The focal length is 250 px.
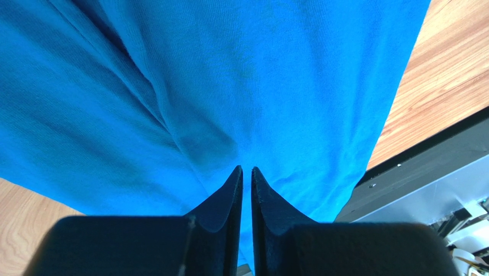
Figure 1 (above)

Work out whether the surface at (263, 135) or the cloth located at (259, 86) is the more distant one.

surface at (263, 135)

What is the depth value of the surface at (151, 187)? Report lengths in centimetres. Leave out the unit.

15.6

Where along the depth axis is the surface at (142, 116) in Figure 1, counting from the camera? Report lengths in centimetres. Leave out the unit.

11.5

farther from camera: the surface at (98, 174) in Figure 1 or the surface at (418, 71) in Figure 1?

surface at (418, 71) in Figure 1

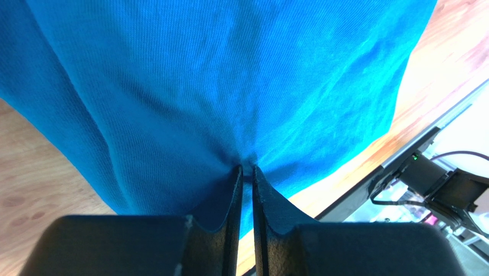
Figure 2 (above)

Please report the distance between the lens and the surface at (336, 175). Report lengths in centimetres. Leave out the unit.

29.2

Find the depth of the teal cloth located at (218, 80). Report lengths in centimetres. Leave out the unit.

10.2

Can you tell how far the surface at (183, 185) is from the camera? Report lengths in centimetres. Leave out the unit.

12.0

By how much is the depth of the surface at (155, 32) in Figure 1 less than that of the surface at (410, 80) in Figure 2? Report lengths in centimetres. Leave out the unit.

15.5

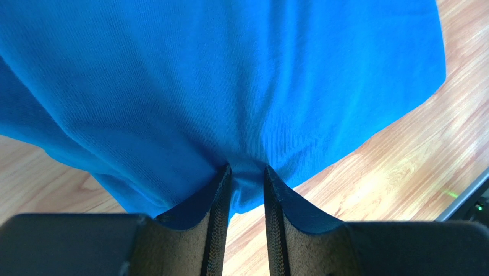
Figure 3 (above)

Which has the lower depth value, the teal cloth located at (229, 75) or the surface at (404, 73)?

teal cloth located at (229, 75)

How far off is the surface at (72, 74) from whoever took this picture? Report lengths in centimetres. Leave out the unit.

10.1

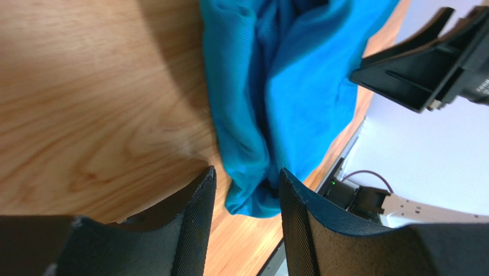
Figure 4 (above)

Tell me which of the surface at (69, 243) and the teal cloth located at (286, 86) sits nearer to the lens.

surface at (69, 243)

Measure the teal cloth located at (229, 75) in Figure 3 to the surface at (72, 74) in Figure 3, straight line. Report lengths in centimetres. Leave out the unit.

7.0

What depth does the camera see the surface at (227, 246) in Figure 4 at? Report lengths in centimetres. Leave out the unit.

23.7

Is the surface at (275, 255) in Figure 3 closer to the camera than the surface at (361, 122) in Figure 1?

Yes

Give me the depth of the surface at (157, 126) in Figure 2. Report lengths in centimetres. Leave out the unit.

9.7

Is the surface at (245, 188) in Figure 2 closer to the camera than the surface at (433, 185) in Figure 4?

Yes

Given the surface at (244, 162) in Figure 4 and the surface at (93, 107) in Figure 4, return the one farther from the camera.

surface at (244, 162) in Figure 4

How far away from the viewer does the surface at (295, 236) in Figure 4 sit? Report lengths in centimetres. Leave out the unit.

9.3

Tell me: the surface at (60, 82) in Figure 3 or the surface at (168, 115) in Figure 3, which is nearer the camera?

surface at (60, 82) in Figure 3

